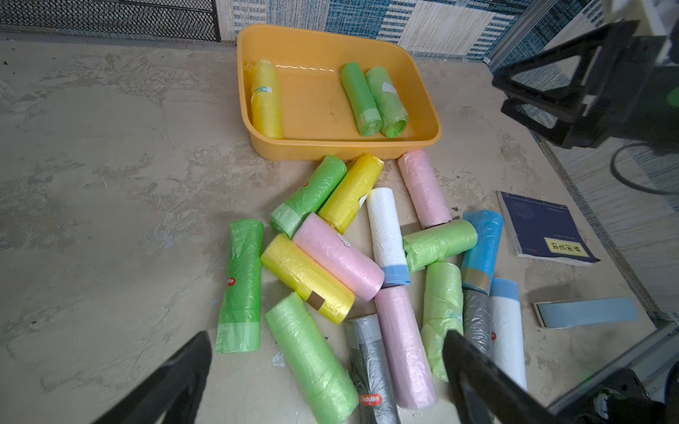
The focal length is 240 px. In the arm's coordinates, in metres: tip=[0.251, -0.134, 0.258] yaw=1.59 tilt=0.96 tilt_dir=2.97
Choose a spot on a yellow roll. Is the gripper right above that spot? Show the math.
Yellow roll: at (329, 296)
Where the gripper would land: (283, 335)
Offset right in the image ≈ 0.053 m
Offset up in the image ≈ 0.040 m
Image right, in the arm's axes = (cos(yaw), sin(yaw)) = (cos(1.59), sin(1.59)) = (-0.019, 1.000)
Image up, in the arm's axes = (-sin(yaw), cos(yaw)) = (-1.000, -0.019)
Move = offset right · image right + offset up · image up = 0.053 · (-0.019, 1.000) + 0.040 · (-1.000, -0.019) = (-0.041, 0.052) m
Goal = tip + move = (0.251, -0.134) + (-0.041, 0.052) = (0.210, -0.082) m
Length of the move = √((-0.041)² + 0.052²) = 0.066 m
Lined up (within 0.02 m)? 0.066 ≥ 0.02, so no
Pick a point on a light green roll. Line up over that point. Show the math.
Light green roll: at (366, 113)
Where the gripper would land: (283, 335)
Offset right in the image ≈ 0.121 m
Offset up in the image ≈ 0.335 m
Image right, in the arm's axes = (cos(yaw), sin(yaw)) = (cos(1.59), sin(1.59)) = (-0.019, 1.000)
Image up, in the arm's axes = (-sin(yaw), cos(yaw)) = (-1.000, -0.019)
Move = offset right · image right + offset up · image up = 0.121 · (-0.019, 1.000) + 0.335 · (-1.000, -0.019) = (-0.337, 0.115) m
Goal = tip + move = (0.251, -0.134) + (-0.337, 0.115) = (-0.086, -0.019) m
Length of the move = √((-0.337)² + 0.115²) = 0.356 m
Already lined up (within 0.02 m)? 0.356 ≥ 0.02, so no
